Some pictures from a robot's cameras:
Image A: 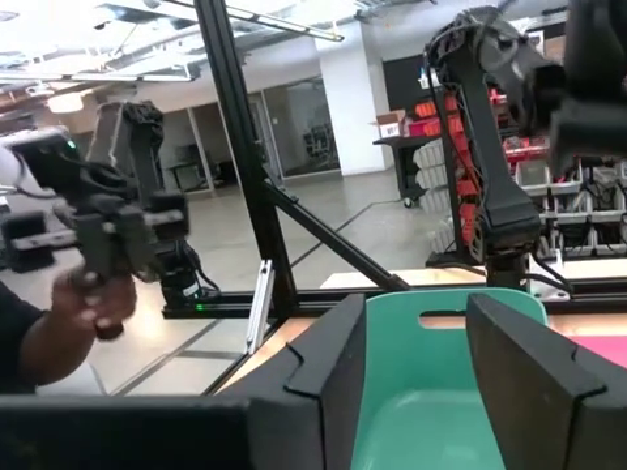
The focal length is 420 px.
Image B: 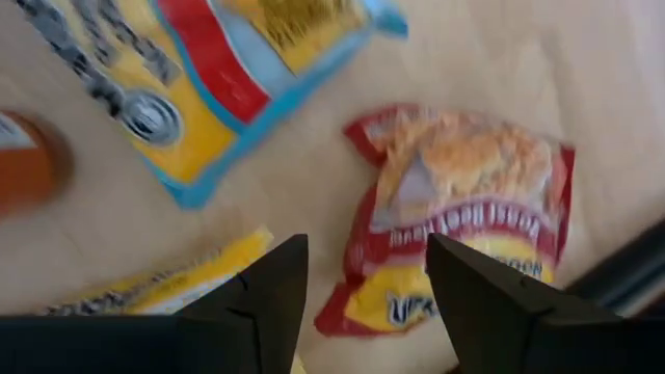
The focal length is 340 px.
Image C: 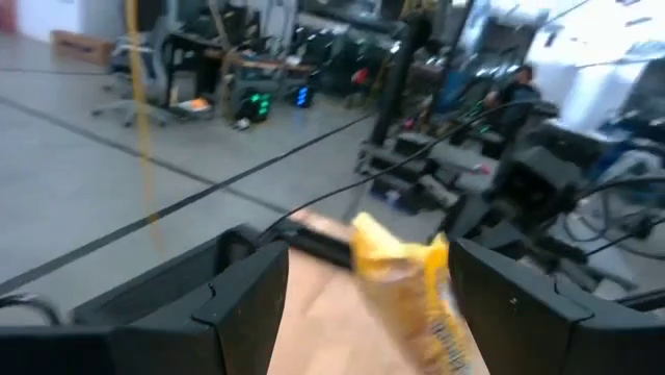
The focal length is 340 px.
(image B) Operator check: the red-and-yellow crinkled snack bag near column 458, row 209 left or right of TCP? Right.
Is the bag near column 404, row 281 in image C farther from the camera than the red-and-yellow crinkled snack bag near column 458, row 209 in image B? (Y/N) Y.
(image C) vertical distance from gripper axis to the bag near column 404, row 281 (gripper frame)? Down 9.0 centimeters.
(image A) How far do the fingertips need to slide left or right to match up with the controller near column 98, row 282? Left 27.1 centimeters.
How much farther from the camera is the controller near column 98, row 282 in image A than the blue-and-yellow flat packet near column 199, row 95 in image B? 26.9 centimeters.
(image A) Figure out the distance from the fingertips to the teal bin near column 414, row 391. 38.6 centimeters.
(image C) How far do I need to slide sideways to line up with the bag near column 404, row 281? Right 4.0 centimeters.
